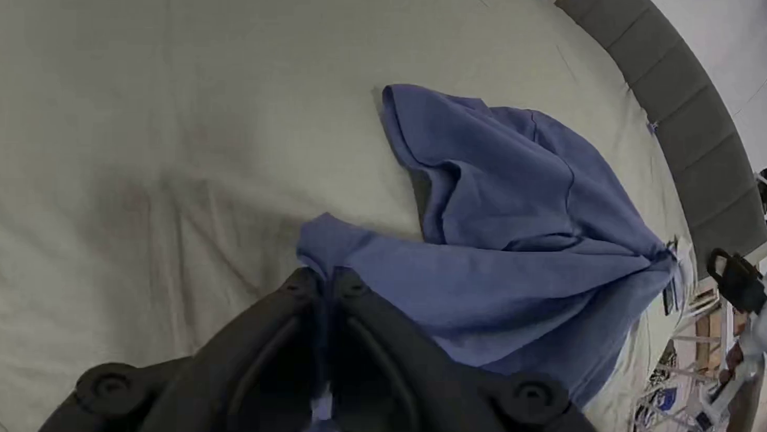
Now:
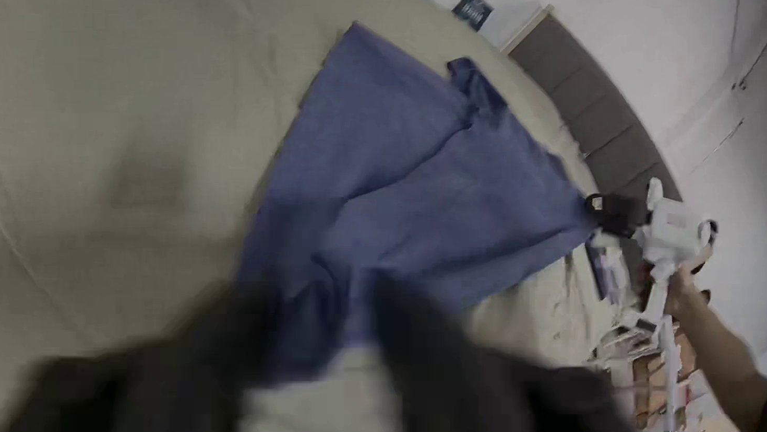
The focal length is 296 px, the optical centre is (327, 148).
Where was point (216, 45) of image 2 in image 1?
[136, 240]
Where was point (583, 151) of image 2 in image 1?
[652, 120]
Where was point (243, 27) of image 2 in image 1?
[172, 180]
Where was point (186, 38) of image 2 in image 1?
[98, 243]
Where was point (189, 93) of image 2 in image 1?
[123, 343]
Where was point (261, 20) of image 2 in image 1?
[200, 144]
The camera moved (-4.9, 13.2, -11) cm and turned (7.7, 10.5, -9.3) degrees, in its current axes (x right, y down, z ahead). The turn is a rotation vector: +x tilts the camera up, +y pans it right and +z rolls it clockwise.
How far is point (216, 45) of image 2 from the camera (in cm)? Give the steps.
Match in image 1: (136, 240)
Lens distortion: too large to triangulate
Estimated depth ~ 22.0 cm
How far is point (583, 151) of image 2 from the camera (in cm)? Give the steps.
Match in image 1: (652, 120)
Lens distortion: too large to triangulate
Estimated depth ~ 78.3 cm
